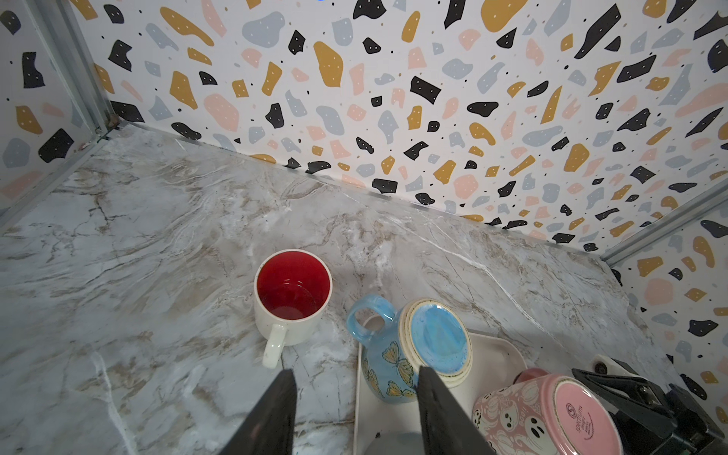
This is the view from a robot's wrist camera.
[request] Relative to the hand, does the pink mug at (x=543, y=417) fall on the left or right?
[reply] right
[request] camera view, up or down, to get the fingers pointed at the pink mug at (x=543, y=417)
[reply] down
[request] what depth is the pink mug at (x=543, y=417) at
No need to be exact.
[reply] approx. 9 in
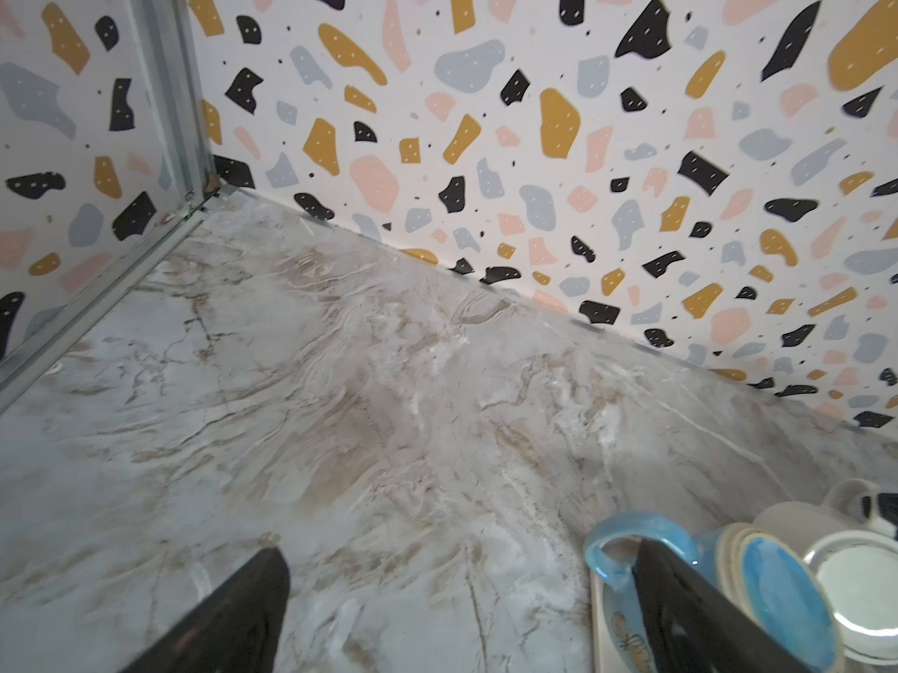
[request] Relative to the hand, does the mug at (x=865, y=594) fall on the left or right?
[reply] right
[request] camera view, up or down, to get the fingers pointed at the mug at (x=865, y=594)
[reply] down
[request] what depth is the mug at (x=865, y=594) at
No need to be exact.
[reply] approx. 10 in
